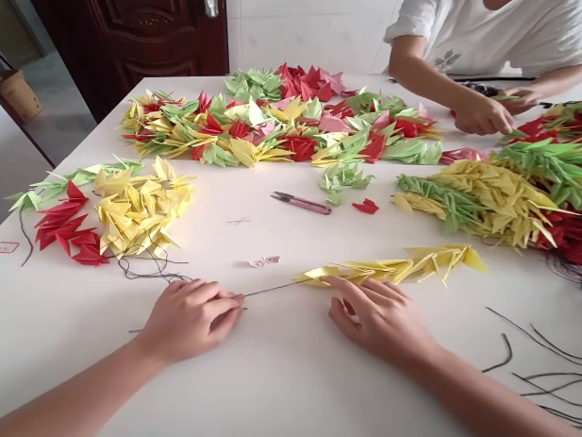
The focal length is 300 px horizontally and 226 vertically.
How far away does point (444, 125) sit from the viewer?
0.730 meters

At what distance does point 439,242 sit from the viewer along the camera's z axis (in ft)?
1.621

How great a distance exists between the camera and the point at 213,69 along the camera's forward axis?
64.44 inches

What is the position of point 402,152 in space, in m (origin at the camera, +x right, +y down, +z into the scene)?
(0.211, -0.177, 0.650)

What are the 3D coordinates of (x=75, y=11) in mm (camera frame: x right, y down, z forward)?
(-1075, -1385, 1221)

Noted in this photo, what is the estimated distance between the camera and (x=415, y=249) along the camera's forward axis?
0.477 meters

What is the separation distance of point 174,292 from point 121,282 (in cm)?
10.2

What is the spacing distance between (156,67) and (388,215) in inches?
70.96

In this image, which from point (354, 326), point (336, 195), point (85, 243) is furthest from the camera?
point (336, 195)

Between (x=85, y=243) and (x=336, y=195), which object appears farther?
(x=336, y=195)

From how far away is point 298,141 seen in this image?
0.598 meters

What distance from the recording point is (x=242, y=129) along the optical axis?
0.592 metres

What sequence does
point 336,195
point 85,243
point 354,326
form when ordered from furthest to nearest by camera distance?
point 336,195, point 85,243, point 354,326

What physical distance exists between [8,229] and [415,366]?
62.1 centimetres

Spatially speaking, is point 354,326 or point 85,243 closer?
point 354,326

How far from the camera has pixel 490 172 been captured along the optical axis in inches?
18.99

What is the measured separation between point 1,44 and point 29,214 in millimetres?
4347

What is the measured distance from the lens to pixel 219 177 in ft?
1.792

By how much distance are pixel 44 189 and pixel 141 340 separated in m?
0.421

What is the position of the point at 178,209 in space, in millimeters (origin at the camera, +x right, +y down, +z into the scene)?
(-187, -18, 464)

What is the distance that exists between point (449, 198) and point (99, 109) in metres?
2.207

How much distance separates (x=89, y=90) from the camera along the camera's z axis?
5.281ft
